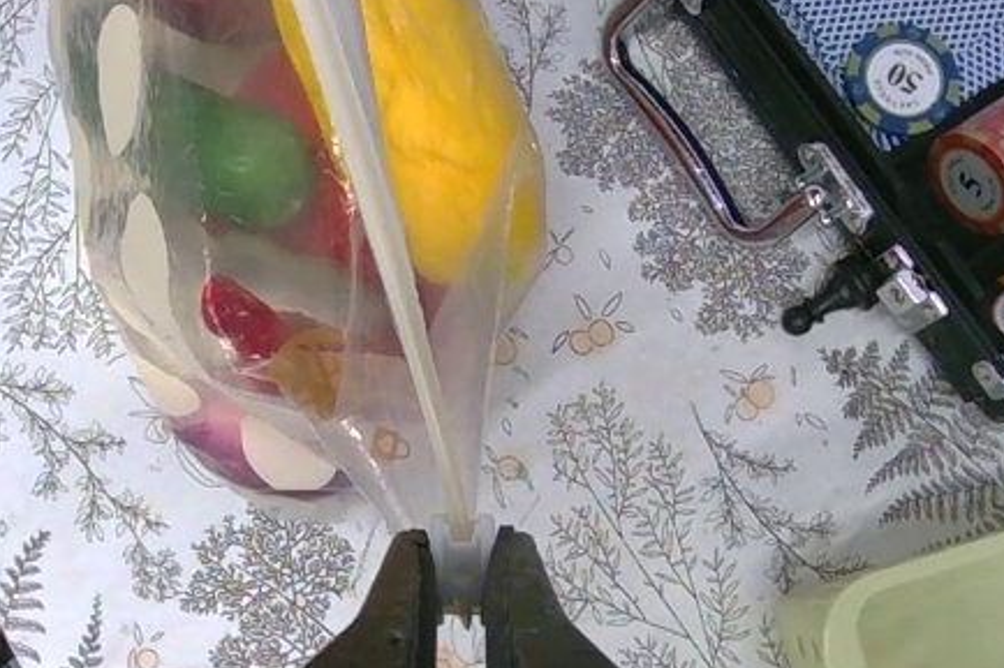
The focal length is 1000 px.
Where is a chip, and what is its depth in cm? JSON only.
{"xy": [898, 70], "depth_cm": 34.6}
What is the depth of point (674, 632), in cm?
34.6
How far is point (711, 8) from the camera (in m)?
0.347
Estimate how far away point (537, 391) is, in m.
0.356
